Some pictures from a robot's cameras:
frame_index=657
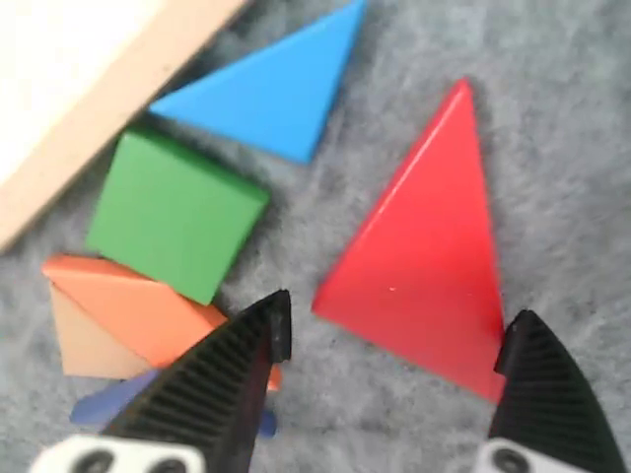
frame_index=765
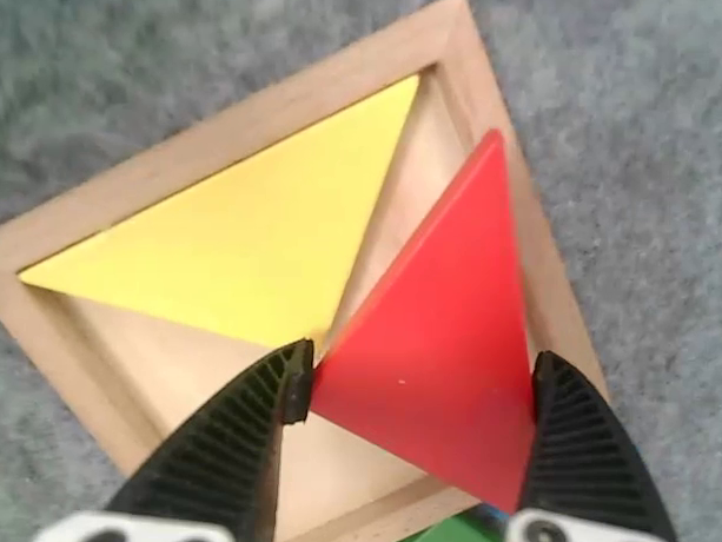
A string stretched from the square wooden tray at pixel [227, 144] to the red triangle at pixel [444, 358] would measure sixty-four millimetres.
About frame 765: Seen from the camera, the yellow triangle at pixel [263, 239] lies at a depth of one hundred twenty millimetres.
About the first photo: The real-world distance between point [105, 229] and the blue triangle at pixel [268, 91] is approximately fifty-six millimetres.
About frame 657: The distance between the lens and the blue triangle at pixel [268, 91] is ninety-three millimetres.
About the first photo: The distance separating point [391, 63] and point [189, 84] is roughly forty-six millimetres.
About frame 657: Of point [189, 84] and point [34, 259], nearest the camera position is point [189, 84].
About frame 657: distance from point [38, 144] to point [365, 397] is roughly one hundred nineteen millimetres
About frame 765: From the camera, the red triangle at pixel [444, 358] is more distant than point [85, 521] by thirty-eight millimetres.
